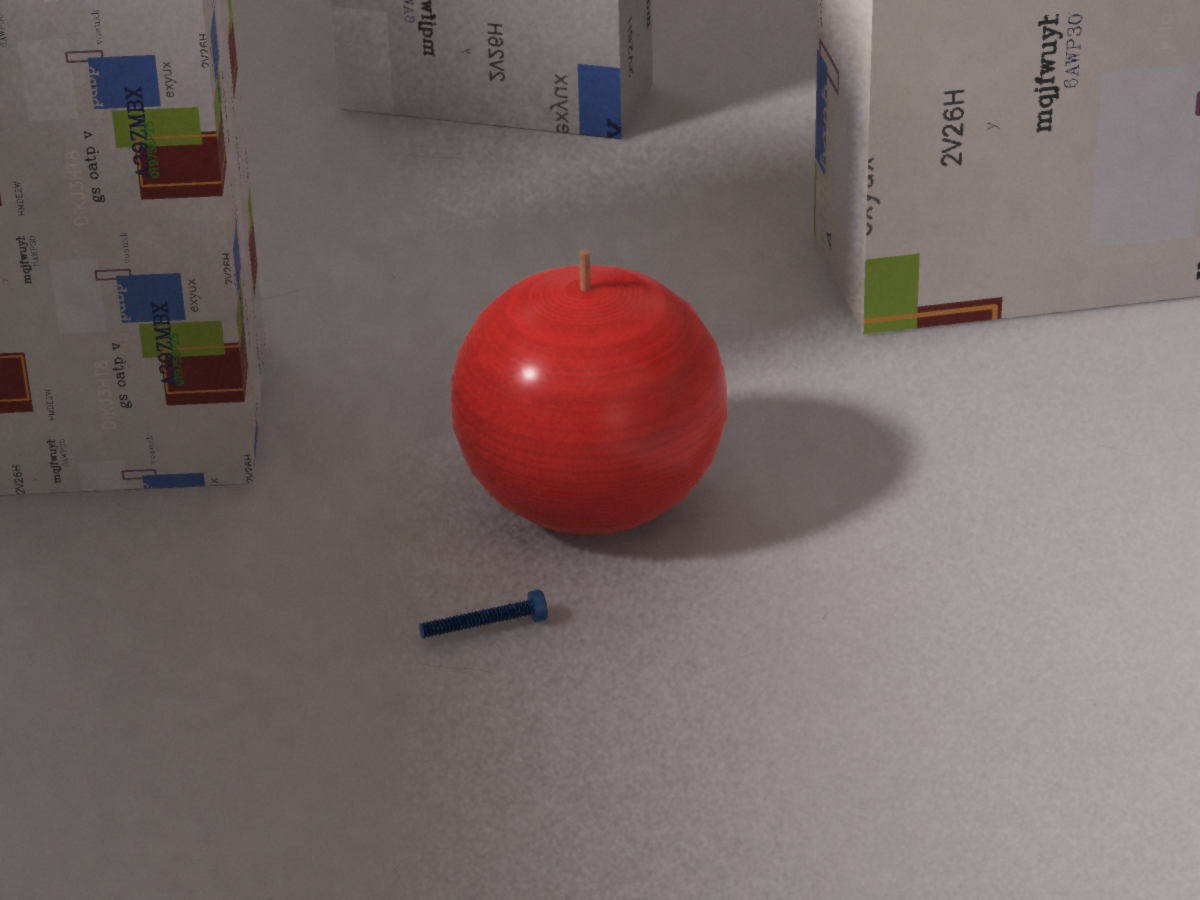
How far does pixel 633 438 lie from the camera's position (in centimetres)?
71.1

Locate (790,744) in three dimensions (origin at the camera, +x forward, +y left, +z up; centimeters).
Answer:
(67.7, -4.3, -6.7)

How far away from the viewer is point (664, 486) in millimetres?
723

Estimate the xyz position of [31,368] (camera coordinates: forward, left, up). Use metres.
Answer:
(0.747, 0.142, 0.020)

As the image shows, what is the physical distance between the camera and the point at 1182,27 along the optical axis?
2.589 ft

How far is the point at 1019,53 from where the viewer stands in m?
0.785

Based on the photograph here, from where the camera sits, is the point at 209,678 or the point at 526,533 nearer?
the point at 209,678

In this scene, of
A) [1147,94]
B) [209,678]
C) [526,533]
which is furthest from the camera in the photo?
[1147,94]

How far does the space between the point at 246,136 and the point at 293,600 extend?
24.8 cm

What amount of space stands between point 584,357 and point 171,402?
4.50 inches

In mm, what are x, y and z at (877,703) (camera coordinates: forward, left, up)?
(689, -64, -58)

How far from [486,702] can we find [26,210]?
0.540 feet

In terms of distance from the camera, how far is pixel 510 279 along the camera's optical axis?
0.855 meters

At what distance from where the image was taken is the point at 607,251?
0.867 m

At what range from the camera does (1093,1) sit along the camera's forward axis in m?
0.780

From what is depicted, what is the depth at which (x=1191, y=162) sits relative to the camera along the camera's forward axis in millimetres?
812

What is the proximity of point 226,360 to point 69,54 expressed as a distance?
90 millimetres

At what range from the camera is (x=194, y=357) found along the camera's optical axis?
0.748m

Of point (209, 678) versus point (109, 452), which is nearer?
point (209, 678)

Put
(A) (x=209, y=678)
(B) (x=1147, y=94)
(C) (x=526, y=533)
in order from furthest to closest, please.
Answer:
1. (B) (x=1147, y=94)
2. (C) (x=526, y=533)
3. (A) (x=209, y=678)

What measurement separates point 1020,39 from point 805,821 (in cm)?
23.7

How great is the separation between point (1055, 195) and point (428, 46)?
218 mm
